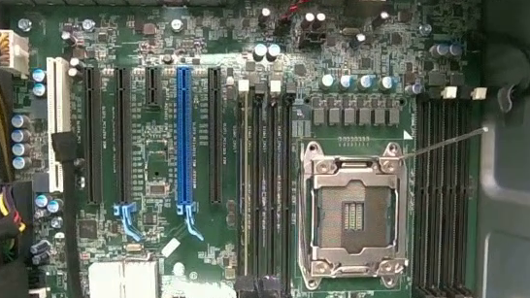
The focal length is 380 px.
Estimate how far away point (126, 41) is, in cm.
25.5
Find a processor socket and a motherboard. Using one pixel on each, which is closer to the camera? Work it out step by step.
Processor socket: pixel (353, 196), depth ≈ 26.2 cm
Motherboard: pixel (246, 133), depth ≈ 23.7 cm
Depths: 23.7 < 26.2
Answer: motherboard
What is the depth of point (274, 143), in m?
0.259
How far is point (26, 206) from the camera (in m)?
0.247
